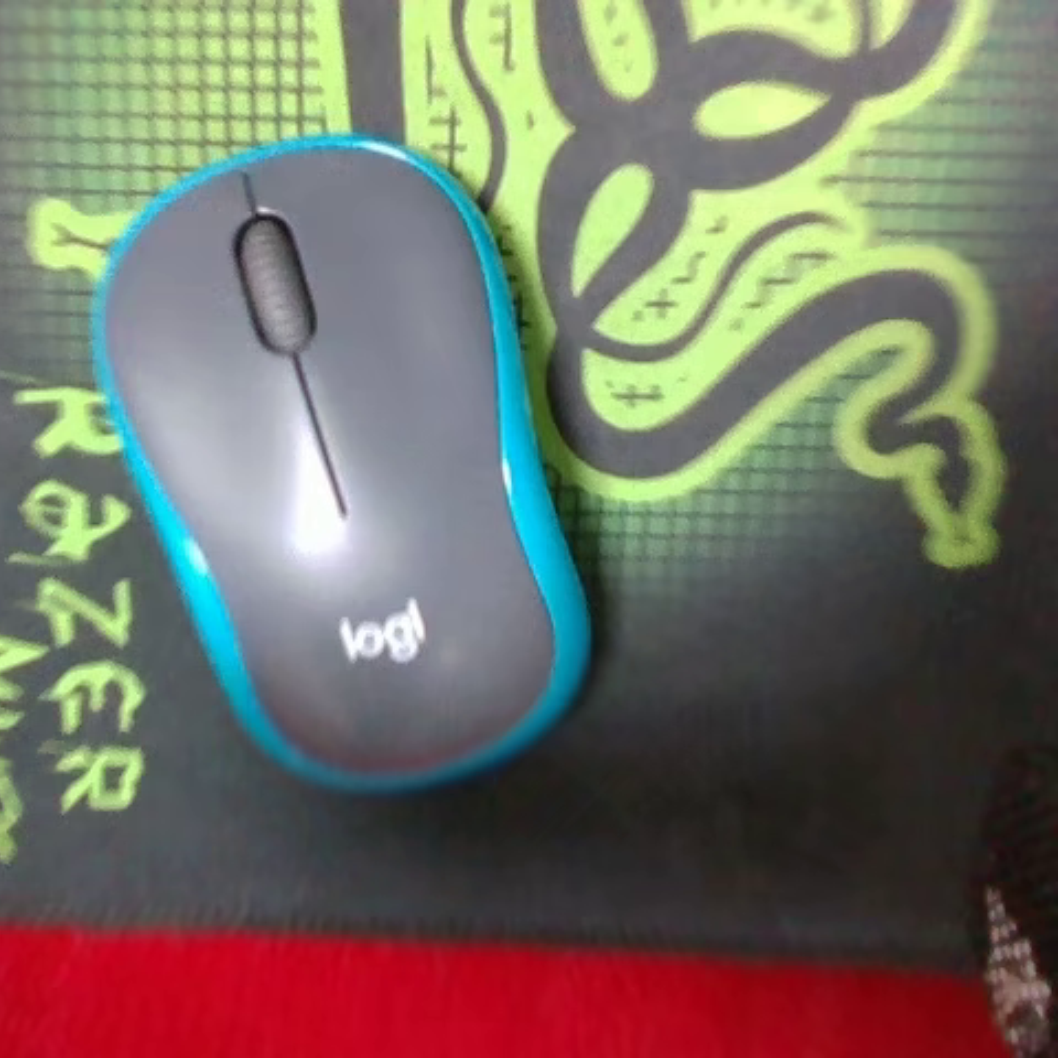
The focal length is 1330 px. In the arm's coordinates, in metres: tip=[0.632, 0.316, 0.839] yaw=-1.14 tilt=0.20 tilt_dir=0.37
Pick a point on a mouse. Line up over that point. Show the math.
Mouse: at (311, 362)
Where the gripper would land: (383, 672)
Error right in the image ≈ -0.009 m
Error up in the image ≈ 0.041 m
Image right, in the arm's axes = (cos(yaw), sin(yaw)) = (cos(-1.14), sin(-1.14)) = (0.418, -0.909)
Image up, in the arm's axes = (-sin(yaw), cos(yaw)) = (0.909, 0.418)
Move = error right * image right + error up * image up = -0.009 * (0.418, -0.909) + 0.041 * (0.909, 0.418) = (0.034, 0.025) m
Goal = tip + move = (0.632, 0.316) + (0.034, 0.025) = (0.666, 0.341) m
Length of the move = sqrt(0.034^2 + 0.025^2) = 0.042 m
Lined up before moving (within 0.02 m)? 0.042 >= 0.02, so no
